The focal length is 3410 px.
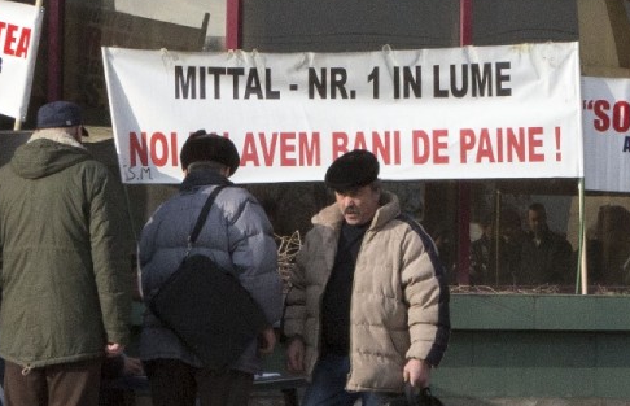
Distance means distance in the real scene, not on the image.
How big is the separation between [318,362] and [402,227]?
2.45ft

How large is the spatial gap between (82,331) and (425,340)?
1600mm

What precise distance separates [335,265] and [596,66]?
376 cm

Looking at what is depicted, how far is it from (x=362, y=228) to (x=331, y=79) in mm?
2749

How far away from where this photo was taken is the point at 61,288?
45.8ft

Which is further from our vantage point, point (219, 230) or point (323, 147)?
point (323, 147)

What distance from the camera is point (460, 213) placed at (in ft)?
60.4

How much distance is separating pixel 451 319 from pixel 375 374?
2.76 meters

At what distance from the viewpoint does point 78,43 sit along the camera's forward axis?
18728mm

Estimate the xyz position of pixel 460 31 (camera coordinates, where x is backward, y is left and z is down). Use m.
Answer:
(-18.42, -0.79, -0.93)

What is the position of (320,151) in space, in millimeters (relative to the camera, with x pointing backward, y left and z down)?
(-17868, -31, -272)

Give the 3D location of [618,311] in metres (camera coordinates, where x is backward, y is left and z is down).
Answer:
(-17.44, -1.56, 0.56)

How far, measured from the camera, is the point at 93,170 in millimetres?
14105

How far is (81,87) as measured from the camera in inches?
734

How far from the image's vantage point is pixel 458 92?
17.8 metres

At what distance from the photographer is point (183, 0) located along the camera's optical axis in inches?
727

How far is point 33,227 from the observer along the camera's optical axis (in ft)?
46.2

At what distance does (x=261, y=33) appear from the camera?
60.1 feet

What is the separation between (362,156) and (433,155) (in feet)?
9.26

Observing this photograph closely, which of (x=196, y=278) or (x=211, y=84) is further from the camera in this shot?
(x=211, y=84)

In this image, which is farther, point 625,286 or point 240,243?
point 625,286
